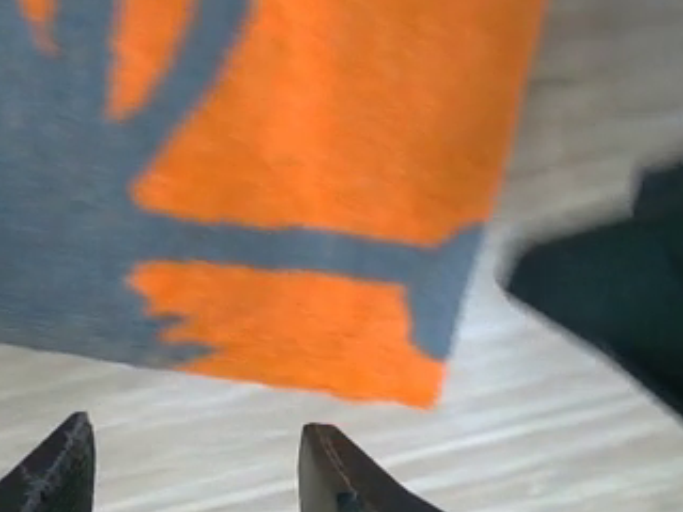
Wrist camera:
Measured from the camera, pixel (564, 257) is 166 millimetres away.
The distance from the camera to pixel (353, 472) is 119 millimetres.
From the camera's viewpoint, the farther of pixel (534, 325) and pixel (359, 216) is pixel (534, 325).
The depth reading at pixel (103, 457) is 239 millimetres.
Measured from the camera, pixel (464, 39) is 223 millimetres away.
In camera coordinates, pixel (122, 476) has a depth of 242 millimetres.
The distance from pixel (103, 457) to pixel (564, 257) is 146 millimetres.
